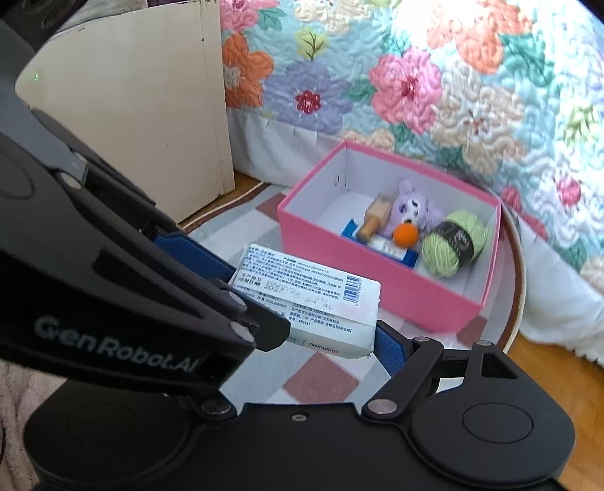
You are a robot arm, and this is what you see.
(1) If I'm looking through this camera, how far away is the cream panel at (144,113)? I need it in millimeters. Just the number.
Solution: 317
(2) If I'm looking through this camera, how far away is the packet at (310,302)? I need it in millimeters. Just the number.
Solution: 132
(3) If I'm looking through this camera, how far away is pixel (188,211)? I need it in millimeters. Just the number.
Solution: 491
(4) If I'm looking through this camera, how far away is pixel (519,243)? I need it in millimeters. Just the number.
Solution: 325
